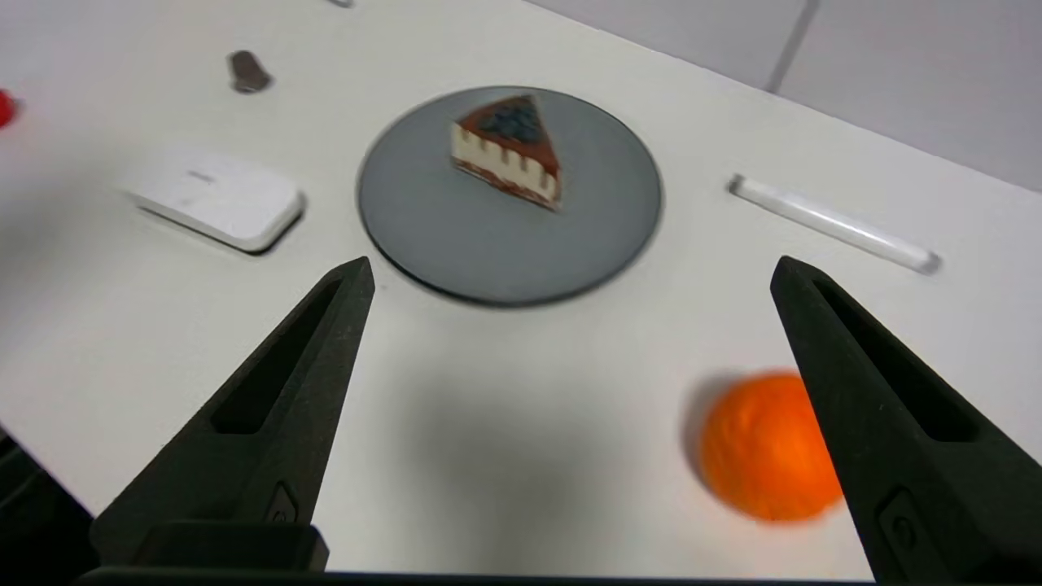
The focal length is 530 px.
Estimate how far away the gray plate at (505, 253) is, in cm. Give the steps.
True size ≈ 23.5 cm
Opposite edges: (358, 196), (660, 196)
Size in pixels = 660 - 358 = 302 px
Depth = focal length × true size / size in pixels = 530 × 23.5 / 302 = 41.2 cm
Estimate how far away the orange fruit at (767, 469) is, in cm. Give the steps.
True size ≈ 7.6 cm
Opposite edges: (737, 384), (785, 520)
Size in pixels = √((785 - 737)² + (520 - 384)²) = 144 px
Depth = focal length × true size / size in pixels = 530 × 7.6 / 144 = 28.0 cm
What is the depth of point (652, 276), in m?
0.390
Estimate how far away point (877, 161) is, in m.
0.475
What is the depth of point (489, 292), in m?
0.362
